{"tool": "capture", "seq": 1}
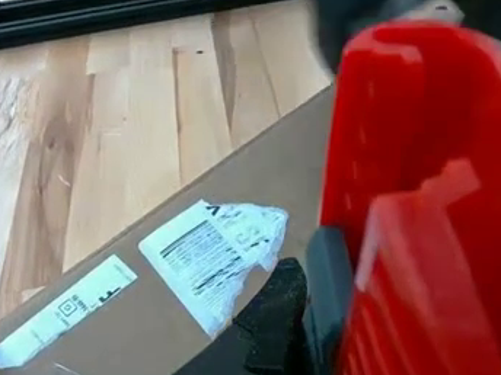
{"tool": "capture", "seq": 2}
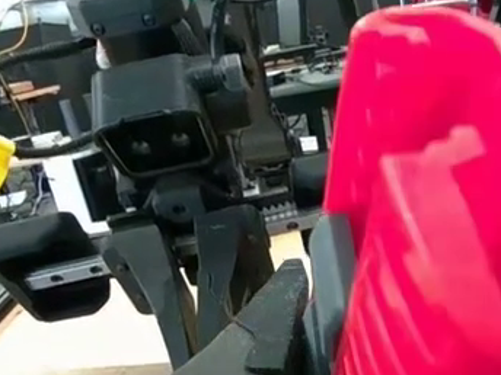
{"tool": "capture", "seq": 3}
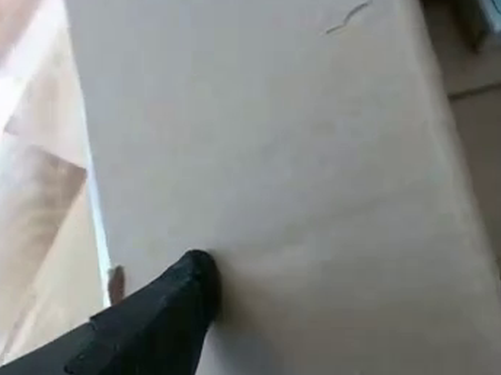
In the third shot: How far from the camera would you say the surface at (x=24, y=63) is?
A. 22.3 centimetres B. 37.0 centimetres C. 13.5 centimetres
A. 22.3 centimetres
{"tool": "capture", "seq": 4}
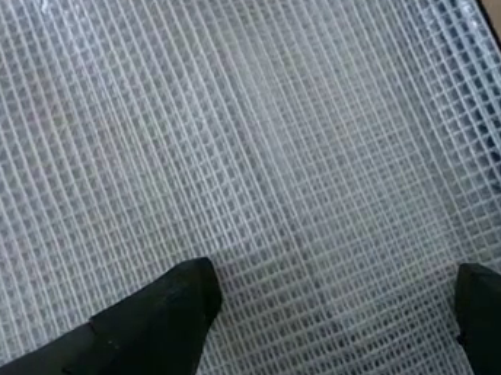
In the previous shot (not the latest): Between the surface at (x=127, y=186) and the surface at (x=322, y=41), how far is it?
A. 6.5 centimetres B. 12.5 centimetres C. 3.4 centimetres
A. 6.5 centimetres
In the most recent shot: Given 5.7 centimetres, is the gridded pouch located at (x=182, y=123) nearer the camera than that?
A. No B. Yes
A. No
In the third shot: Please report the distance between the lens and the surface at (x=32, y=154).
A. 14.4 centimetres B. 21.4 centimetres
B. 21.4 centimetres
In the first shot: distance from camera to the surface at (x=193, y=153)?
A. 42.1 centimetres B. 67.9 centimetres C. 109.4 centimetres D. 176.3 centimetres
A. 42.1 centimetres
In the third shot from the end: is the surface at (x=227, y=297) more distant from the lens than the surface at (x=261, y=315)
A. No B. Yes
B. Yes
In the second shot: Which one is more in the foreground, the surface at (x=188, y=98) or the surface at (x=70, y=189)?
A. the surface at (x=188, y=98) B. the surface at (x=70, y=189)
A. the surface at (x=188, y=98)
